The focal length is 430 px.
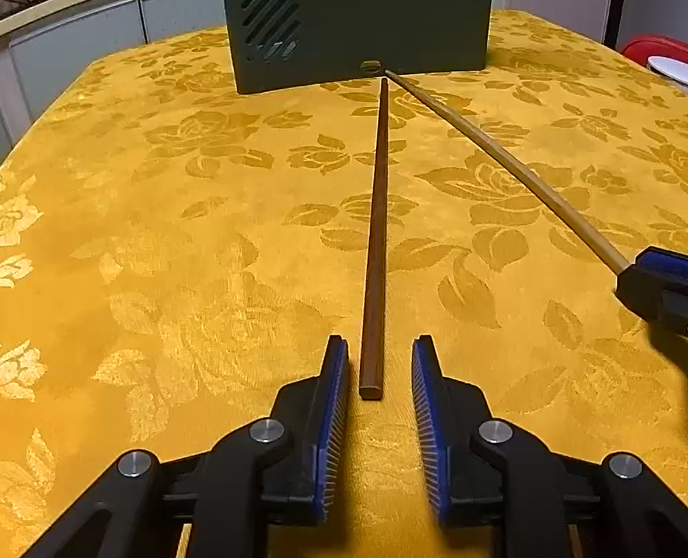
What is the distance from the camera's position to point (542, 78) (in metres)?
0.305

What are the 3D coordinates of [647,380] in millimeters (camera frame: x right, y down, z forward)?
(101, 37, 115)

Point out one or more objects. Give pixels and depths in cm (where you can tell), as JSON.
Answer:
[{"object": "yellow tablecloth", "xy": [97, 274], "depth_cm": 16.6}, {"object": "dark brown chopstick", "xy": [377, 216], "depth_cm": 18.1}, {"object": "kitchen counter", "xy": [28, 16]}, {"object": "dark green utensil holder", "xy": [377, 1], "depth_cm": 26.0}]

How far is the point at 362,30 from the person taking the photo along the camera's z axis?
27.7 cm

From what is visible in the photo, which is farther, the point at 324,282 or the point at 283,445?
the point at 324,282

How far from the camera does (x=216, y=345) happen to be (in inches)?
5.47

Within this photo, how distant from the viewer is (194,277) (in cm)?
16.2

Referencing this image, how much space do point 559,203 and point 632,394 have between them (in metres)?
0.102

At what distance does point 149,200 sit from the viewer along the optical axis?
20.3 cm

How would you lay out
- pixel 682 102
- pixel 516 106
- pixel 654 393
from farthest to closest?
pixel 682 102 > pixel 516 106 > pixel 654 393

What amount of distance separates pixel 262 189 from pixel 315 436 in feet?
0.470

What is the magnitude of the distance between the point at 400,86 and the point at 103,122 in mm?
236

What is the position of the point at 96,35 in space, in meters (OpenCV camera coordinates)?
(-0.584, -0.542, 0.748)

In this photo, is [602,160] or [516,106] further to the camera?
[516,106]

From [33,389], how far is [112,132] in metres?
0.215

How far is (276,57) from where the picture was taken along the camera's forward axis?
0.280 metres

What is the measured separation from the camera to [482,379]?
4.88 inches

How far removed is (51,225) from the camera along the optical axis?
195mm
